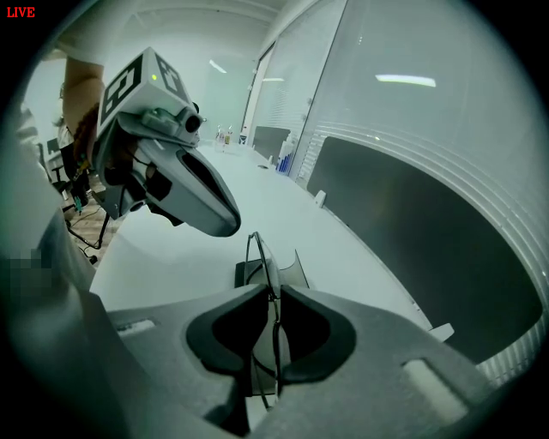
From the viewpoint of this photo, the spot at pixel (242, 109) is 1776 mm away.
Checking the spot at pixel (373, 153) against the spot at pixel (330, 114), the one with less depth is the spot at pixel (373, 153).
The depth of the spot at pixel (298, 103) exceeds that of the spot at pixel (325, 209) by 115 mm.
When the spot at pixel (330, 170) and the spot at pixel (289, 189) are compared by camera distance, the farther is the spot at pixel (289, 189).
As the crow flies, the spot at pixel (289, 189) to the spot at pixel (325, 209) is 170 mm.
